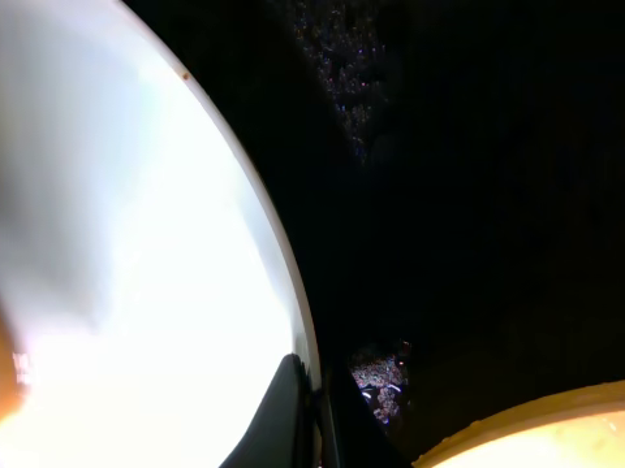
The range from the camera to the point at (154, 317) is 10.5 centimeters.
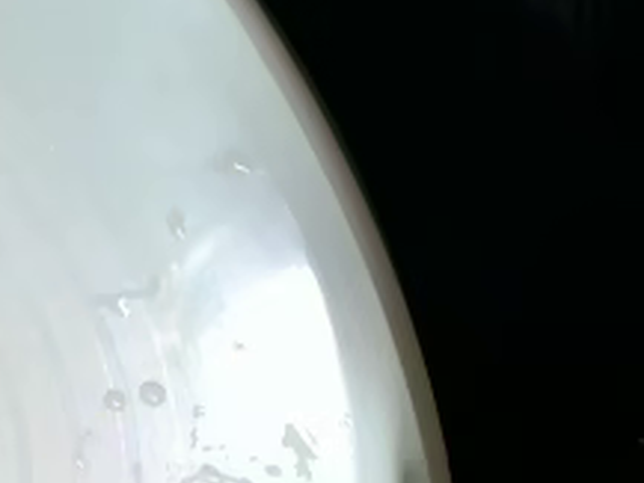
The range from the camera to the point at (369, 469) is 10.2 centimeters.
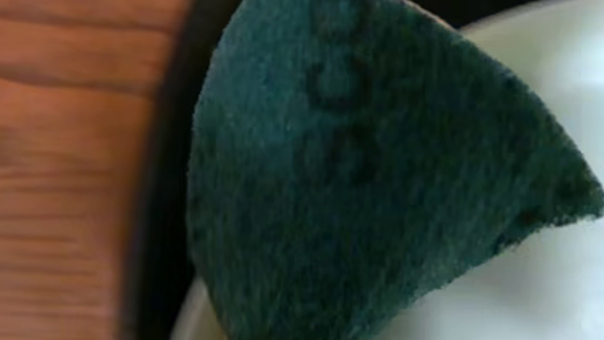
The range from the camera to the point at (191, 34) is 11.9 centimeters.
